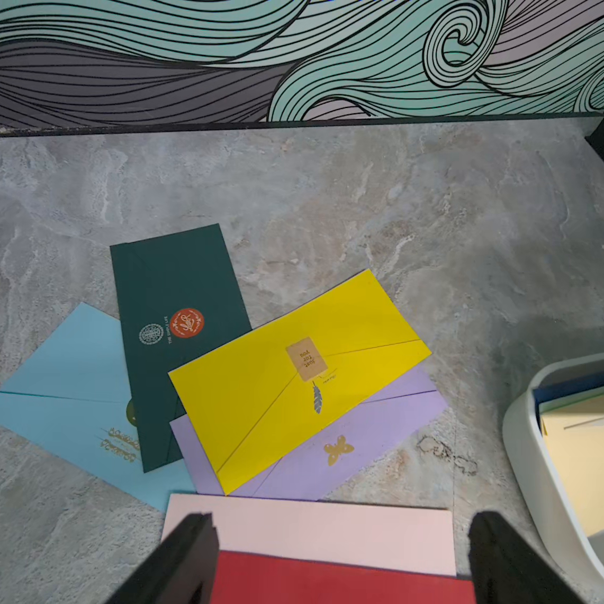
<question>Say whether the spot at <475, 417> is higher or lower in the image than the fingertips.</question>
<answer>In the image, the spot at <475, 417> appears higher than the fingertips.</answer>
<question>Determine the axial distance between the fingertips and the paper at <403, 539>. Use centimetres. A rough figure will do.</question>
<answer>Something like 11 centimetres.</answer>
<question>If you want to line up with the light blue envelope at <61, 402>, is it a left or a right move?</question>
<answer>Left, judging by the image.</answer>
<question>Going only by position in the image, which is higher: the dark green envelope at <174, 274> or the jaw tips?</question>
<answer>The dark green envelope at <174, 274> is higher in the image.</answer>
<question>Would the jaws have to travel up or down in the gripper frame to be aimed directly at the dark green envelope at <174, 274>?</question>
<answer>In gripper coordinates, the vertical direction toward the dark green envelope at <174, 274> is down.</answer>
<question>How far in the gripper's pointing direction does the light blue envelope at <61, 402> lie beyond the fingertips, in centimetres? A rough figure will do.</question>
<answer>18 centimetres.</answer>
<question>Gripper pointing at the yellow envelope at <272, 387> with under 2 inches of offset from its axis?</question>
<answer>No.</answer>
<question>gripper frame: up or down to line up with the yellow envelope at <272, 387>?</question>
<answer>In the end effector's frame, the vertical direction toward the yellow envelope at <272, 387> is down.</answer>
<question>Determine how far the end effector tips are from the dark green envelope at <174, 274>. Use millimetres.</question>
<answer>I estimate 329 millimetres.</answer>
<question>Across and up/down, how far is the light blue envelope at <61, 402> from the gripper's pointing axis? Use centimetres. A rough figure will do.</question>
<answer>Move the gripper 24 centimetres to the left and 10 centimetres down.</answer>
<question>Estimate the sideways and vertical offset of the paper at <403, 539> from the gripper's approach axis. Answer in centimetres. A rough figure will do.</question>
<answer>The alignment correction needed for the paper at <403, 539> in gripper coordinates is 5 centimetres to the right and 18 centimetres down.</answer>
